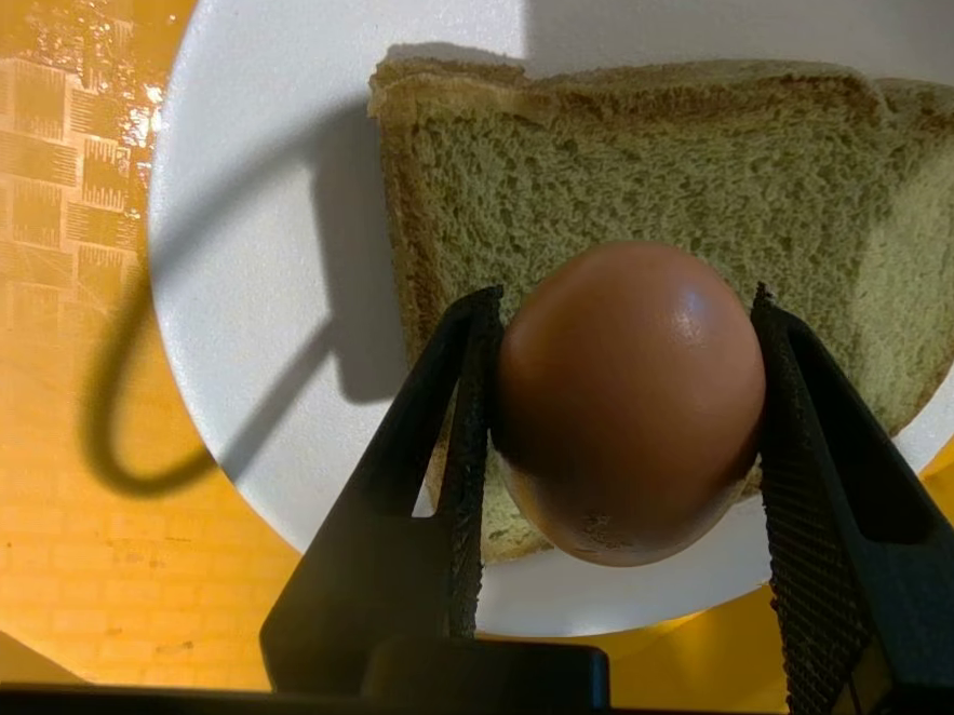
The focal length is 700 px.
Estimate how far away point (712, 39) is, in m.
0.144
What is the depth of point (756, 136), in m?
0.134
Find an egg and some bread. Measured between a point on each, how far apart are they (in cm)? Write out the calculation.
Egg: pixel (628, 361), depth ≈ 9.0 cm
Bread: pixel (810, 172), depth ≈ 14.0 cm
Difference across the image ≈ 5.7 cm
Depth difference = 14.0 - 9.0 = 5.0 cm
Total distance = √(difference across the image² + depth difference²) = √(5.7² + 5.0²) = 7.6 cm
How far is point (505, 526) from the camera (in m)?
0.159
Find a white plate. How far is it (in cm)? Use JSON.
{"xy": [268, 218], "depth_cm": 12.5}
